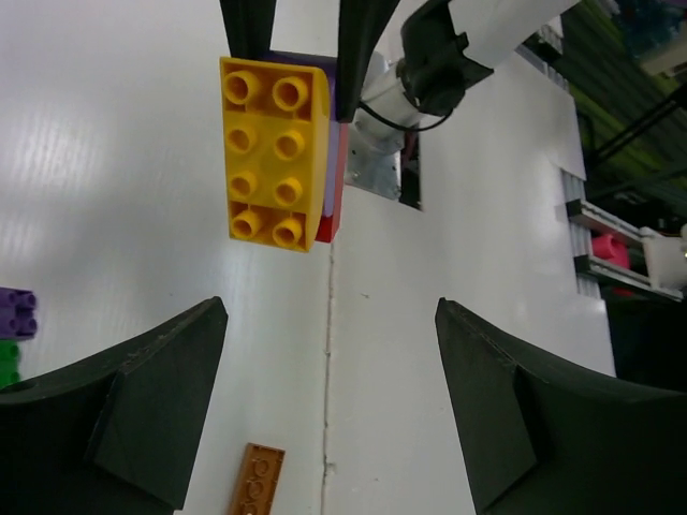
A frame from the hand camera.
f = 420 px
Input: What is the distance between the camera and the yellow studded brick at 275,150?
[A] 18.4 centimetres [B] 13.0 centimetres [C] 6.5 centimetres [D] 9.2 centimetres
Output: B
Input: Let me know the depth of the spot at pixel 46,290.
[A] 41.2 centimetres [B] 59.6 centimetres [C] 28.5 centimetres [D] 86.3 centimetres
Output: C
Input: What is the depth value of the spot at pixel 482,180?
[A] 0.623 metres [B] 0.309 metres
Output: A
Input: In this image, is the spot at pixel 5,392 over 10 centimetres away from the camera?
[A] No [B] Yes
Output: A
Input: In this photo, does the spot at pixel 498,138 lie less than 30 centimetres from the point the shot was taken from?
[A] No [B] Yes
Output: A
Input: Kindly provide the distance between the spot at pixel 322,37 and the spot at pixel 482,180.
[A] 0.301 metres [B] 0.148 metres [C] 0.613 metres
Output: A
